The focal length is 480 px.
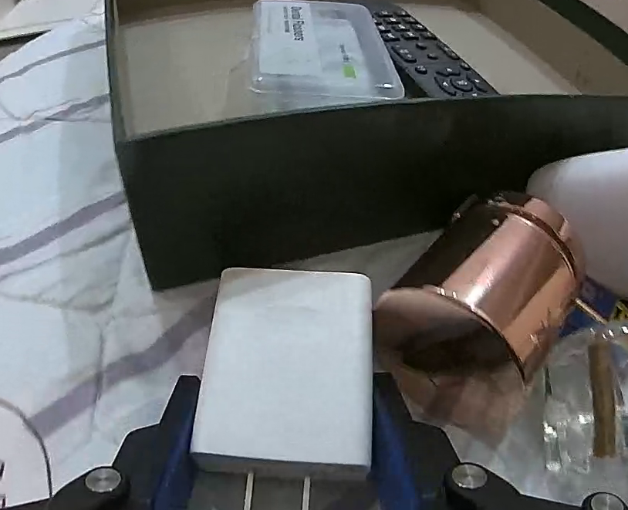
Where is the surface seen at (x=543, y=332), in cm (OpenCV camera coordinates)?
(5.3, 1.8, 10.0)

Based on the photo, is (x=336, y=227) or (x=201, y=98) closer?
(x=336, y=227)

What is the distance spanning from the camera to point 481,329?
0.098 metres

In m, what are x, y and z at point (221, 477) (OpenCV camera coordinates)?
(-0.021, 0.053, 0.103)

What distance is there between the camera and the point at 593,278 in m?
0.139

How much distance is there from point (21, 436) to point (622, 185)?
18.7 cm

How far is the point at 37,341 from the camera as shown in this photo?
0.119m

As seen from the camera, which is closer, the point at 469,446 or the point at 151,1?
the point at 469,446

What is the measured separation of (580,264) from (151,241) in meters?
0.117

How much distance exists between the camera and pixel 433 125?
12.4cm

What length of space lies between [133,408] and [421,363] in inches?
2.93

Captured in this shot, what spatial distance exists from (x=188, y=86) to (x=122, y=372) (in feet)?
0.475

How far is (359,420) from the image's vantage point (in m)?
0.097

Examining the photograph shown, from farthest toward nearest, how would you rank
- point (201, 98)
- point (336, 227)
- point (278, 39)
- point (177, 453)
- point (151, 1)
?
point (151, 1), point (201, 98), point (278, 39), point (336, 227), point (177, 453)

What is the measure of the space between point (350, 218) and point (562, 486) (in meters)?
0.102

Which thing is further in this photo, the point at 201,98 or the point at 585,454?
the point at 201,98

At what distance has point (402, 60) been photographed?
217mm

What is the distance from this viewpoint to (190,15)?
26.6 centimetres

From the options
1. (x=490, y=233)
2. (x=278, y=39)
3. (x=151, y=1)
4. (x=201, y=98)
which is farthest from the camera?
(x=151, y=1)

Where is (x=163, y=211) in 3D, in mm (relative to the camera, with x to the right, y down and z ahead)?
(-37, -11, 114)

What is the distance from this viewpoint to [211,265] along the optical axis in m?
0.137

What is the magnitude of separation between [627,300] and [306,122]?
121 millimetres

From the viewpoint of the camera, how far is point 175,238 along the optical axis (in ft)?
0.403
